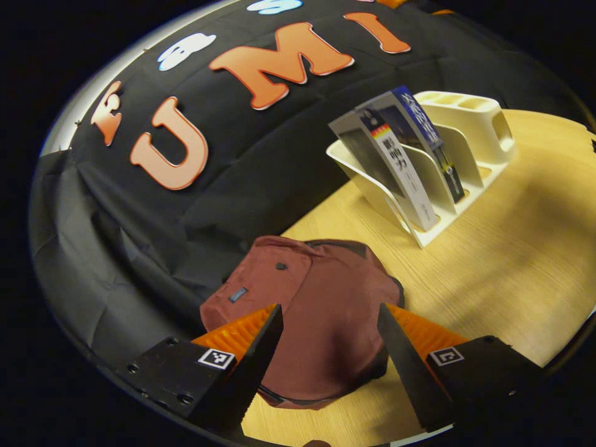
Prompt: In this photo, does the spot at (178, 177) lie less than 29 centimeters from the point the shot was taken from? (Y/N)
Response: N.

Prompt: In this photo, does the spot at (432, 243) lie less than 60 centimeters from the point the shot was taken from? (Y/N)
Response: Y.

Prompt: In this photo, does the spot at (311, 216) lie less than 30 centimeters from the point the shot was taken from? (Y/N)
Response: N.

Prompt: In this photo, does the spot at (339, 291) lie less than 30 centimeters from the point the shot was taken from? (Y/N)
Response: Y.

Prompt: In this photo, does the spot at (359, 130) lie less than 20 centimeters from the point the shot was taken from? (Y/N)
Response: N.

